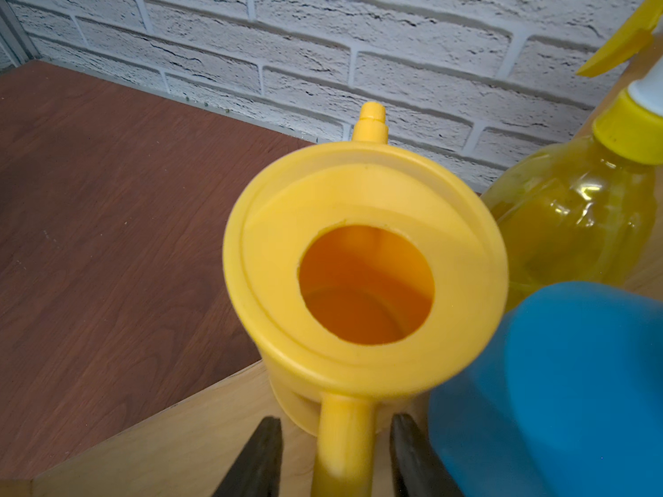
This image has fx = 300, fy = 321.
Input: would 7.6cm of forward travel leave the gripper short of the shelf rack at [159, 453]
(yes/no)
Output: No.
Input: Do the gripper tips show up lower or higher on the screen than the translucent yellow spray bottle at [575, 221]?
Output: In the image, the gripper tips appear lower than the translucent yellow spray bottle at [575, 221].
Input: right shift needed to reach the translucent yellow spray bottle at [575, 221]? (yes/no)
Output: Yes.
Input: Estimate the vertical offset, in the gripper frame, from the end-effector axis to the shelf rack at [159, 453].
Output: The up/down move of the end effector in its own frame that lines it up with the shelf rack at [159, 453] is 7.6cm down.
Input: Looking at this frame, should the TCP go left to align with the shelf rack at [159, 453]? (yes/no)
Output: Yes.
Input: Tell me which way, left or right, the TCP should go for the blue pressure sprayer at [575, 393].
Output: Right, as far as I can tell.
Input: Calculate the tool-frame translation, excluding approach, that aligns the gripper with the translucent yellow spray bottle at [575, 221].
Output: It's 11.2cm right and 4.0cm up in the gripper's frame.
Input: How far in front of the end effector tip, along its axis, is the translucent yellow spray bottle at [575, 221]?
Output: 7.4cm along the approach axis.
